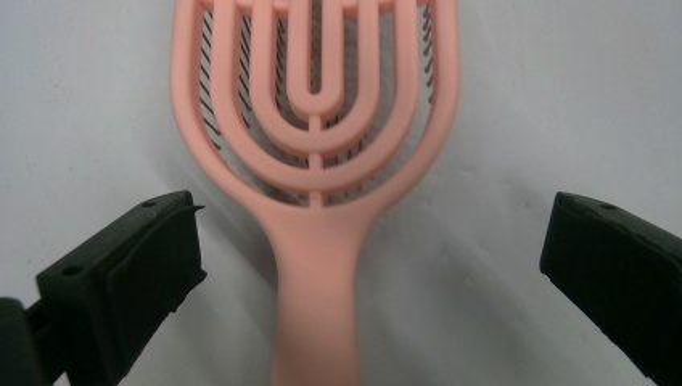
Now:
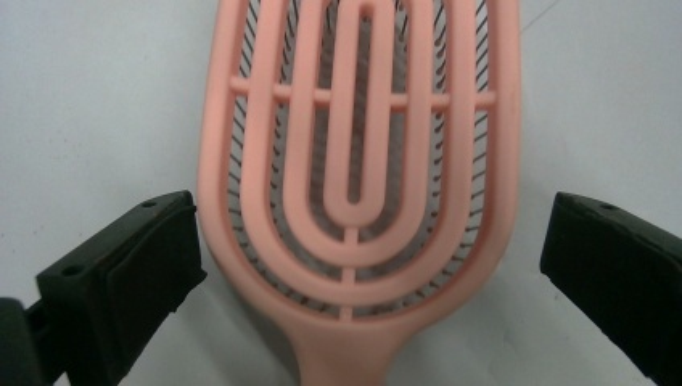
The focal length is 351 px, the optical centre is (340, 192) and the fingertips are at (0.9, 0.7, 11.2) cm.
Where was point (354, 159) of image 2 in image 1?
[314, 60]
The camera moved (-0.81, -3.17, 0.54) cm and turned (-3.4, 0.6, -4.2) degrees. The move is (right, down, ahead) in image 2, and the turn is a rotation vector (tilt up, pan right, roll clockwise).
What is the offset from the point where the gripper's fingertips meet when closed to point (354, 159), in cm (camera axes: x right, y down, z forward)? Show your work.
Same point in image 1: (314, 60)
Lens distortion: small
With the camera's turn undone = (314, 60) rotated by (3.4, -0.6, 4.2) degrees = (320, 34)
Disparity in y = 34 - 159 = -125 px
Pixels from centre = 34 - 192 = -158 px
Depth = (focal length * move down - pixels from centre * move ahead) / disparity = (351 * (-3.17) - (-158) * 0.54) / (-125) = (-1112.67 - (-85.32)) / (-125) = -1027.35 / (-125) = 8.2 cm
Right of the camera = (x - centre x) * depth / focal length = (354 - 340) * 8.2 / 351 = 0.3 cm
Down from the camera = (y - centre y) * depth / focal length = (159 - 192) * 8.2 / 351 = -0.8 cm
Offset = (right, down, depth) - fingertips = (0.3, -0.8, 8.2) - (0.9, 0.7, 11.2) = (-0.6, -1.5, -3.0) cm
Between the fingers? no
